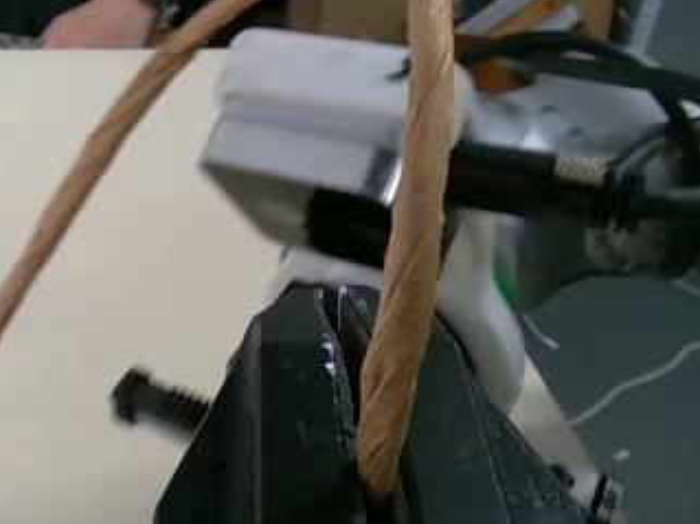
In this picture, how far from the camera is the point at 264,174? approx. 6.1 in
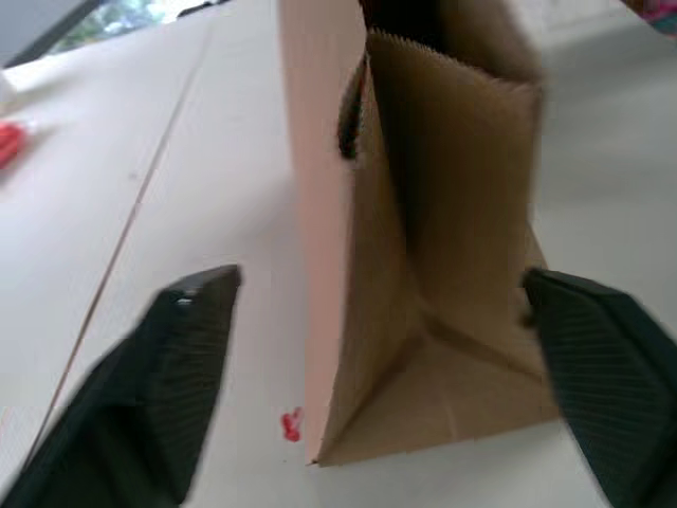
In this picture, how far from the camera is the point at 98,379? approx. 2.4 in
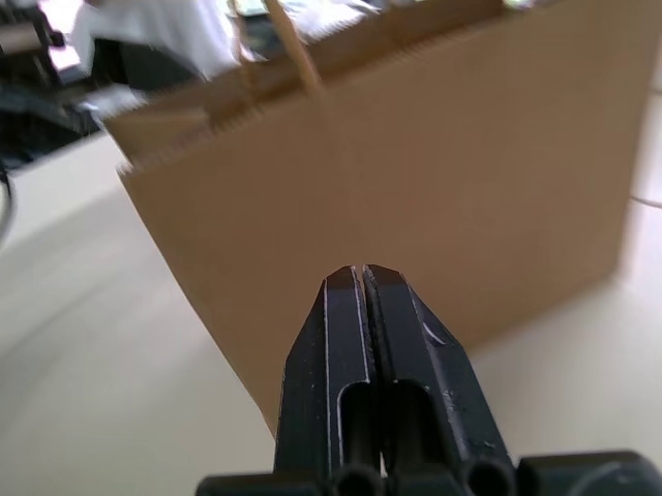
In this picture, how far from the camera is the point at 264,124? approx. 4.4 in
